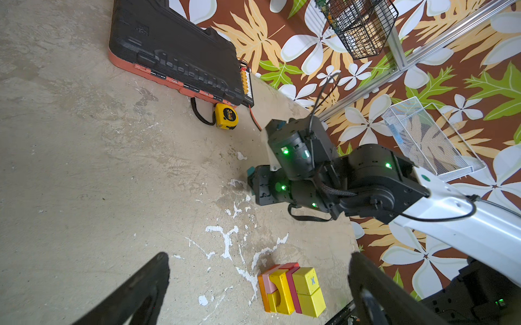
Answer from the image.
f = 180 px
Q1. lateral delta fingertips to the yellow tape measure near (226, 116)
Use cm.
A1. 7.2 cm to the left

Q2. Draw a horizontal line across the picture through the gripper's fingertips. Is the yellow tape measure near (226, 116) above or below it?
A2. Above

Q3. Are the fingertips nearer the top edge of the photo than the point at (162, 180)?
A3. No

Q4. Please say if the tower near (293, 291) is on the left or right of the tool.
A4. Right

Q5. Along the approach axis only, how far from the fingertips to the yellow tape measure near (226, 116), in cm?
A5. ~36.9 cm

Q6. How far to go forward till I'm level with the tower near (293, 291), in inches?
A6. ~4.9 in

